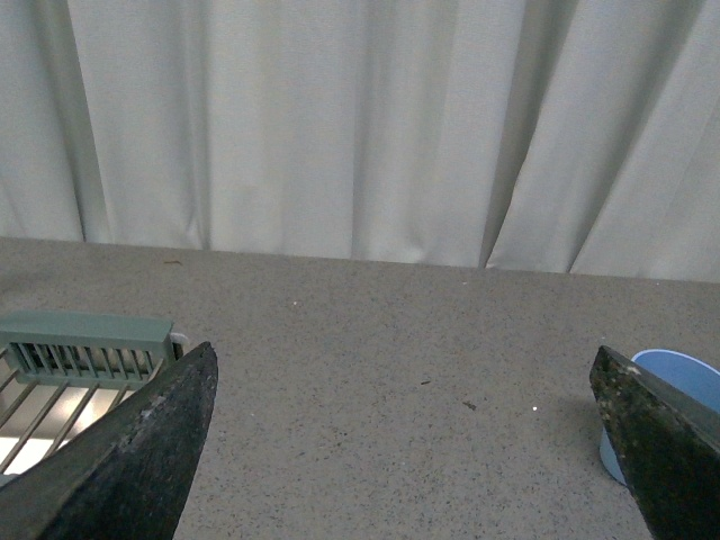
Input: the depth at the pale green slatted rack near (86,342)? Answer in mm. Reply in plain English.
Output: Around 464 millimeters.
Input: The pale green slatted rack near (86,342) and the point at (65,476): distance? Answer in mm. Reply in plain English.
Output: It's about 473 millimeters.
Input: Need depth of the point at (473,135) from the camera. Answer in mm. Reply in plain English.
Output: Around 567 millimeters.
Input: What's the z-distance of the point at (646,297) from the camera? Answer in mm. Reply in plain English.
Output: I'd estimate 625 millimeters.
